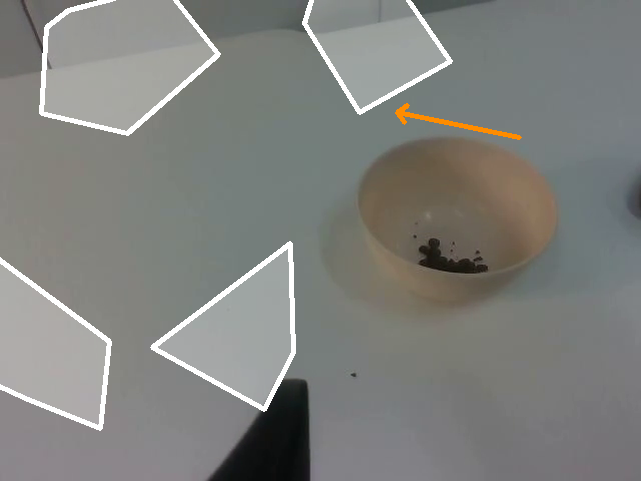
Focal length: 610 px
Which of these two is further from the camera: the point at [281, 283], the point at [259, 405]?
Farther: the point at [281, 283]
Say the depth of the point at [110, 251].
That's 52.2cm.
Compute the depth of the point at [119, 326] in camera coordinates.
The camera is 47.3cm from the point at [119, 326].
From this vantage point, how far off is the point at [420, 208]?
Roughly 53.2cm from the viewpoint.
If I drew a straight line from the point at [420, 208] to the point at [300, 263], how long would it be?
approx 11.6cm
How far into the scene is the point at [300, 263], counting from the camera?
Estimated at 51.1cm.
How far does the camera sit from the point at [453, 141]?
Roughly 50.0cm from the viewpoint.
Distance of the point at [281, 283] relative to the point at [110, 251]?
My estimate is 15.1cm.
